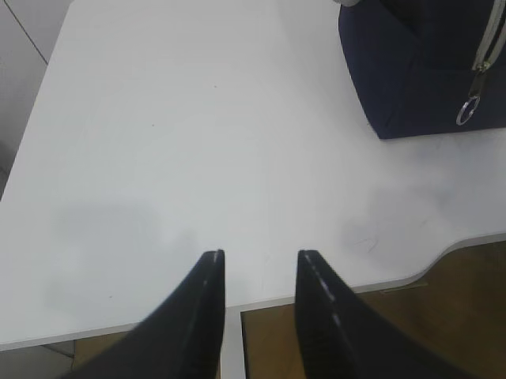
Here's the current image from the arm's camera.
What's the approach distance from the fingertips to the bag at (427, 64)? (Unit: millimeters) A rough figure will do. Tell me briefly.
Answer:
About 228 mm.
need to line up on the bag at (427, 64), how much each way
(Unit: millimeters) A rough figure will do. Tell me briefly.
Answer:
That's 136 mm right and 47 mm up.
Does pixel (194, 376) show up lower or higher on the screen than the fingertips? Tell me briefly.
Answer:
In the image, pixel (194, 376) appears lower than the fingertips.
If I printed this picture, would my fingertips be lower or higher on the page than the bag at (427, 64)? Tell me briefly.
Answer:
The fingertips are lower in the picture.
